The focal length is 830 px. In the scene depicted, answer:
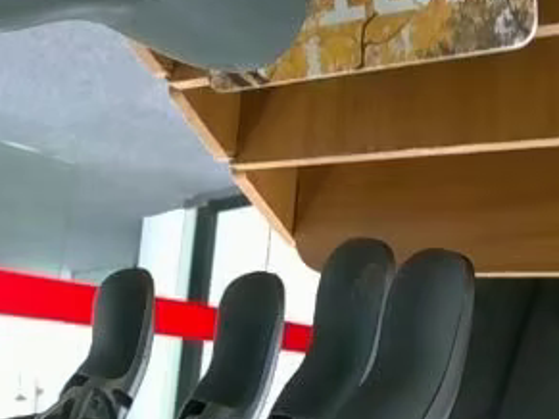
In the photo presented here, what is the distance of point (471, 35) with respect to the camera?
113mm

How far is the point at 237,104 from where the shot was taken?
18.0 centimetres

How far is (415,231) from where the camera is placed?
0.610 ft

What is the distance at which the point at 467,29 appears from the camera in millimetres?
113
